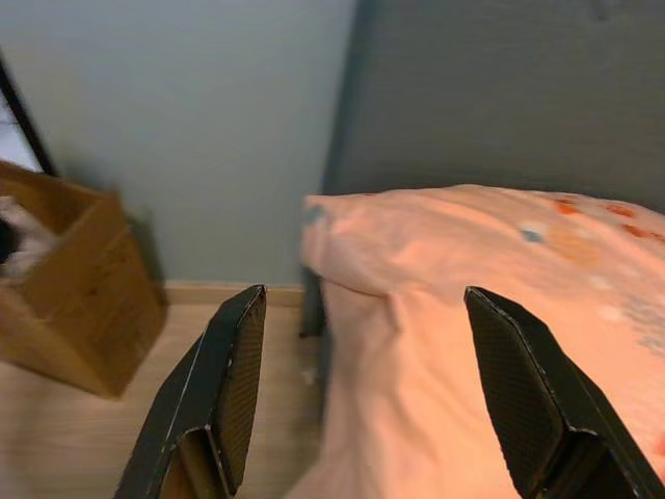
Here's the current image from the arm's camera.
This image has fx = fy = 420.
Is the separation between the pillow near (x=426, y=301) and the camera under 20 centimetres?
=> No.
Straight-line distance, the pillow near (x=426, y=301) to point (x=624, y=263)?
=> About 23.3 centimetres.
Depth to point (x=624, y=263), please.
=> About 44.1 centimetres.
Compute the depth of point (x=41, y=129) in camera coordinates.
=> About 60.3 centimetres.
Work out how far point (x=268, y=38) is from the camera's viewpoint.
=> About 50.6 centimetres.
